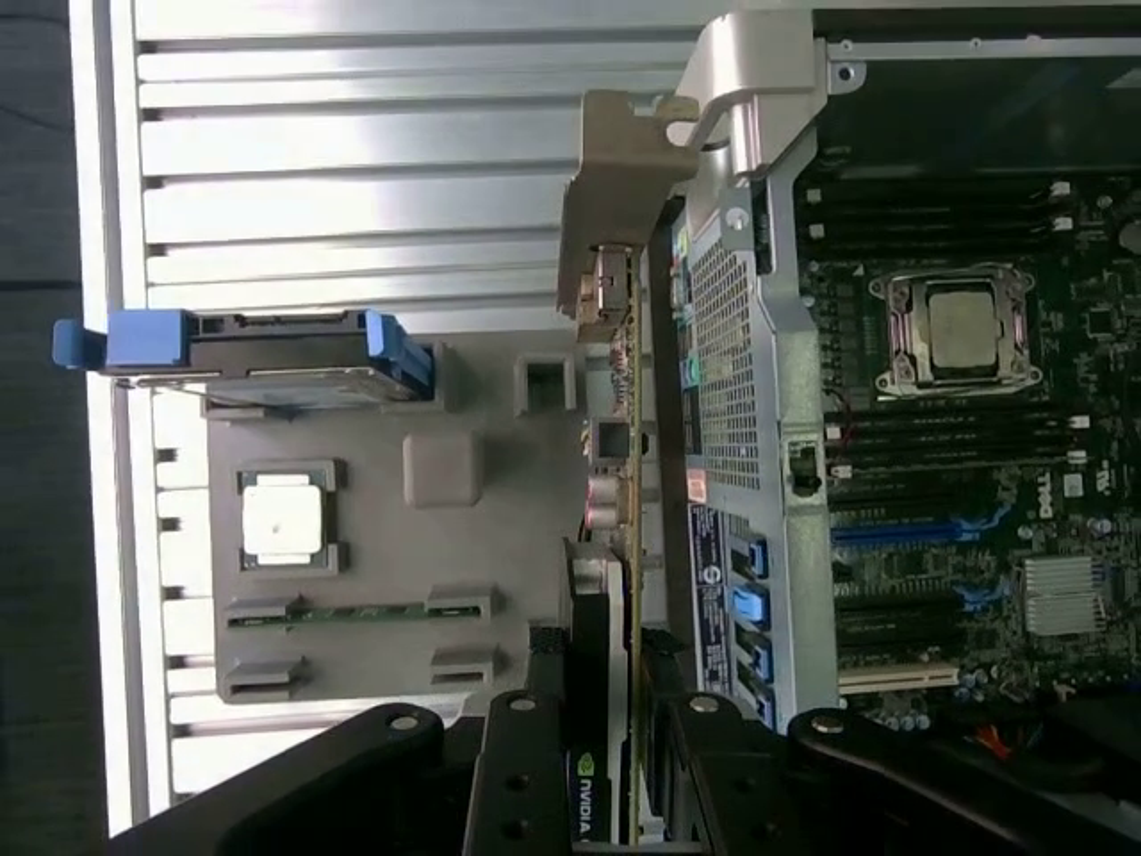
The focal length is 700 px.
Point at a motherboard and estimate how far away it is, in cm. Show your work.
Location: (972, 304)
Opposite edges: (968, 179), (968, 717)
Span in pixels = 717 - 179 = 538 px
Real span ≈ 31.3 cm
Depth = focal length · real span / span in pixels = 700 · 31.3 / 538 = 40.7 cm
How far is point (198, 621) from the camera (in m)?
0.406
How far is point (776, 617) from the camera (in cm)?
26.6
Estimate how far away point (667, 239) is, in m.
0.402
